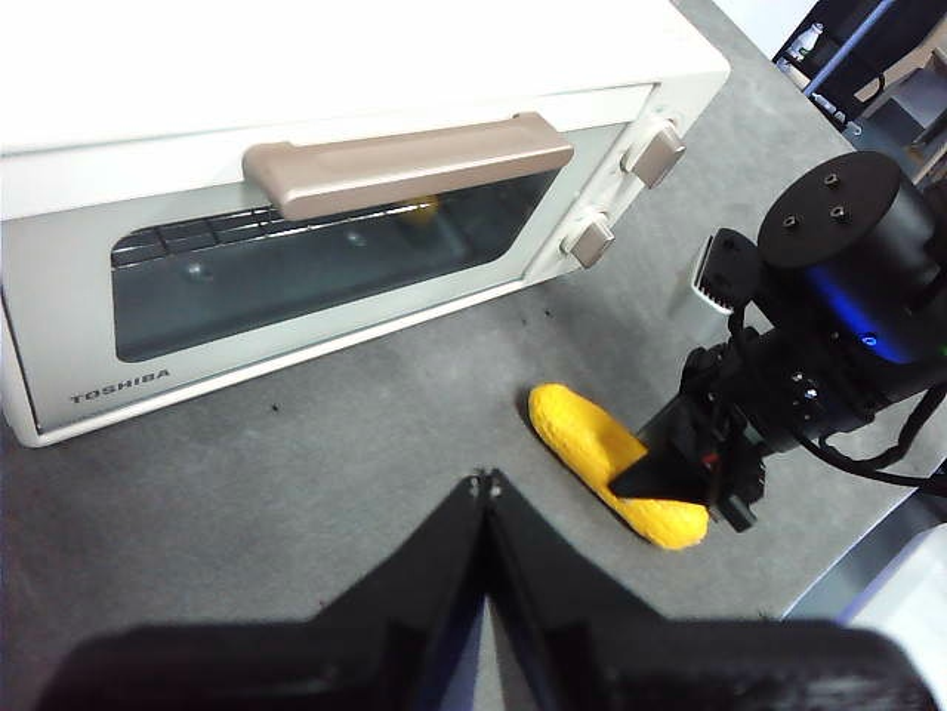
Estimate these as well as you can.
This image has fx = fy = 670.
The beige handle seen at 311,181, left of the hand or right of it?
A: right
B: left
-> B: left
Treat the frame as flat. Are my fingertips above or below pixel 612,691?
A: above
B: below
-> A: above
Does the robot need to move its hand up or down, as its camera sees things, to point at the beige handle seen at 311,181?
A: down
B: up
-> B: up
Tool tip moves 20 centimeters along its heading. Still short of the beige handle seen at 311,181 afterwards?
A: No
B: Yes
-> A: No
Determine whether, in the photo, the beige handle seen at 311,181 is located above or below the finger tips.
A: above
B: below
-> A: above
